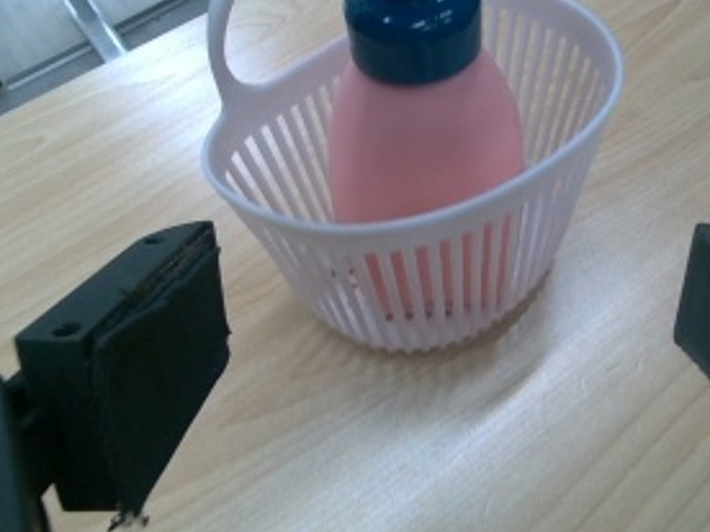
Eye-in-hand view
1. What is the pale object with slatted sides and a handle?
It is a plastic basket.
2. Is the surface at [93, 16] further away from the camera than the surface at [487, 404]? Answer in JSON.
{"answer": true}
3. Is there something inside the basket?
Yes, there is something inside the basket.
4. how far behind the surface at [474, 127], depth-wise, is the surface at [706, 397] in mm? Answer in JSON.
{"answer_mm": 39}
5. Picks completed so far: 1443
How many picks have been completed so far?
So far, 1443 picks have been completed.
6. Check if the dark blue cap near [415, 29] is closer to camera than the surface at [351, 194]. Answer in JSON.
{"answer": true}
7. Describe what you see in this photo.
A pale plastic basket with slatted sides and a handle stands on a light wood-grain surface, holding a pink bottle with a dark blue top. Black gripper fingers are visible at the left and right edges of the photo.
